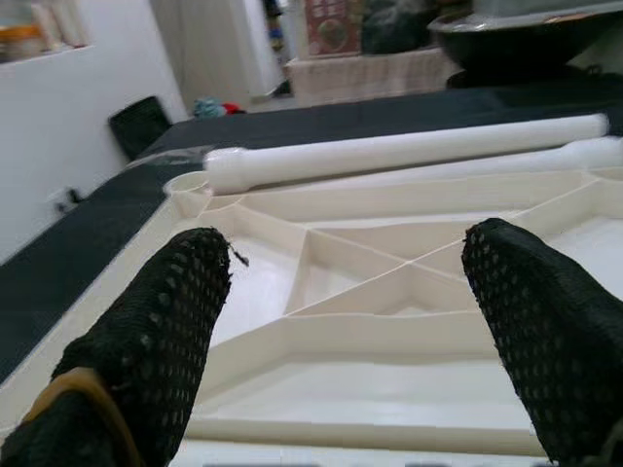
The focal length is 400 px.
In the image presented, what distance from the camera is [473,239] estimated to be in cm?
9.5

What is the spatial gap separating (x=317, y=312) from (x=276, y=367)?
0.039 m

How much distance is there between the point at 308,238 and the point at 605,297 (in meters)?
0.251

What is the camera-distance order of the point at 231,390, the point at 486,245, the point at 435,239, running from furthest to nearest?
1. the point at 435,239
2. the point at 231,390
3. the point at 486,245

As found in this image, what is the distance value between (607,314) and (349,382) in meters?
0.171

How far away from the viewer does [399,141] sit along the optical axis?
0.370m

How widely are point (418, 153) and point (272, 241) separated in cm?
15.9

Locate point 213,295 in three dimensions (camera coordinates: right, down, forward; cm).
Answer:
(-2.3, 1.5, 8.8)

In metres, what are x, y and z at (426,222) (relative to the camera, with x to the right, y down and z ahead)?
(0.084, -0.006, 0.294)

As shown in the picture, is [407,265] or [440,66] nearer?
[407,265]

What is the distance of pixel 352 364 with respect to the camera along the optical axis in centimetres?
22.2

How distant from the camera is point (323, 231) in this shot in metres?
0.315

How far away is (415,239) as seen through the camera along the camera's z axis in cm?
29.3

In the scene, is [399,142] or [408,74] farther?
[408,74]

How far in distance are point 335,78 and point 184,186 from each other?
2.727 ft

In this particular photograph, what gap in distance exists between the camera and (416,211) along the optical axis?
33.1 cm

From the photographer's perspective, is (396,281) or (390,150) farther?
(390,150)

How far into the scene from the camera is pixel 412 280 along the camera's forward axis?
260 mm

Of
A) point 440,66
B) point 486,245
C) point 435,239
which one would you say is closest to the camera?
point 486,245

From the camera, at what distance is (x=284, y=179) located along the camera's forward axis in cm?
38.5

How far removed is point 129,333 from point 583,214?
1.093 ft

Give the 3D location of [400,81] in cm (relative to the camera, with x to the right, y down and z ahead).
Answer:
(24.0, -42.1, 109.7)

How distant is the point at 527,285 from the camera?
0.073 meters
